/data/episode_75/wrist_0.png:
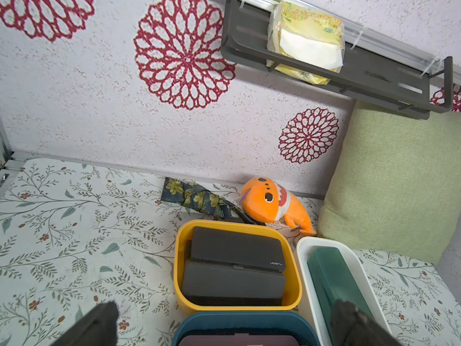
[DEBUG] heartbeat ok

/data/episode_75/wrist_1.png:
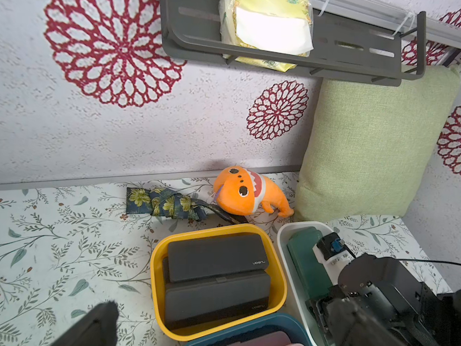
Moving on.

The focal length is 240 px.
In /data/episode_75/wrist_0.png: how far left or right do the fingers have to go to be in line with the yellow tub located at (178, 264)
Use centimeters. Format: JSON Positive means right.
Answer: {"right_cm": -9.5}
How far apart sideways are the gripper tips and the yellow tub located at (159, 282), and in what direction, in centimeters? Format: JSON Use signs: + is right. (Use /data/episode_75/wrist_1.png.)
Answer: {"right_cm": -12.2}
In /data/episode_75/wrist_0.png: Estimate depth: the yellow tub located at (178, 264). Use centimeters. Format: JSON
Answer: {"estimate_cm": 42.7}
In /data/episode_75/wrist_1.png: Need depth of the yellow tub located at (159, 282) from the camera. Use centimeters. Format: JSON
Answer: {"estimate_cm": 40.1}
